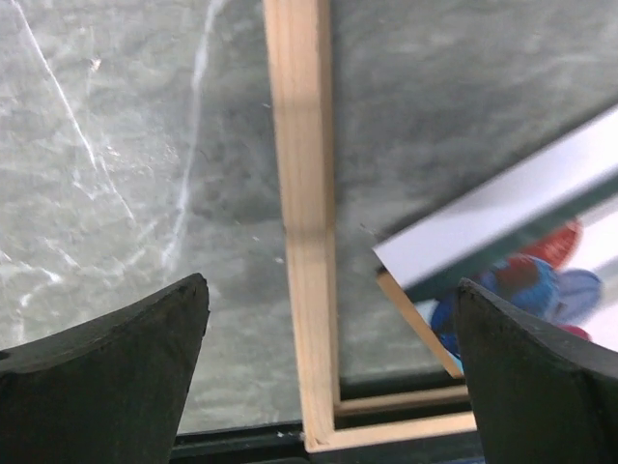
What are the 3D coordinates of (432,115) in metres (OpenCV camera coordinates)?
(0.048, -0.045, 0.157)

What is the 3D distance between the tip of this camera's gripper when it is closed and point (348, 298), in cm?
5.6

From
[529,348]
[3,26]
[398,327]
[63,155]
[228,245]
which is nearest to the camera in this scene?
[529,348]

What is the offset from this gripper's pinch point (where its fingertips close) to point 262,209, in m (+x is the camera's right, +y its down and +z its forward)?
(-0.027, -0.028, 0.025)

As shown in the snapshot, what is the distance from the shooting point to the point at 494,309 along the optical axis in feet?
0.343

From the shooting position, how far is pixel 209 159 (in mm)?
162

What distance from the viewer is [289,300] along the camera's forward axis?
7.90 inches

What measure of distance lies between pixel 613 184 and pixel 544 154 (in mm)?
41

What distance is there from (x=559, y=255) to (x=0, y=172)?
0.237 meters

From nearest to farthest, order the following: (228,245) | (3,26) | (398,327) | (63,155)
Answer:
(3,26)
(63,155)
(228,245)
(398,327)

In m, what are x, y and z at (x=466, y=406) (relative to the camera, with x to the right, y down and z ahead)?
(0.088, 0.097, 0.223)

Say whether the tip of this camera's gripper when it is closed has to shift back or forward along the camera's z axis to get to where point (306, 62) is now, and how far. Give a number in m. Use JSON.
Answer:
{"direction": "back", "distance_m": 0.026}

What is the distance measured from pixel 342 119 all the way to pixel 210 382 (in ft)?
0.509

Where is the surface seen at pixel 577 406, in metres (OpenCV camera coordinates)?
(0.045, 0.029, 0.064)

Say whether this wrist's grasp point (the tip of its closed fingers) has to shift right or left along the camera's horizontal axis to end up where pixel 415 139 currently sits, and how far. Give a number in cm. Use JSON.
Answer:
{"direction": "right", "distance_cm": 3.4}

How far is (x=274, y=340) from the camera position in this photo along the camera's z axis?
21.4 centimetres

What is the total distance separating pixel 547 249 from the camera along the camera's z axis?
18.9 cm

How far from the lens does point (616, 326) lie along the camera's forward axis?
22.1cm

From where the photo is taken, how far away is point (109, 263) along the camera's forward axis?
183 mm

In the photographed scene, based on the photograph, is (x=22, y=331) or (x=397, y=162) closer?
(x=397, y=162)

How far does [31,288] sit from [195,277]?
0.091 meters

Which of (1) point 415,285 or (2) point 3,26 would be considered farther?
(1) point 415,285

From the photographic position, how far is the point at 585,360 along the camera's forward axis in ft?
0.236

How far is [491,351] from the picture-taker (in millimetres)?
105

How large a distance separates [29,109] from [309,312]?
0.123 meters

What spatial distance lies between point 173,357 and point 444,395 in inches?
6.52

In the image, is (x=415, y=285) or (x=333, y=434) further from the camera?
(x=333, y=434)
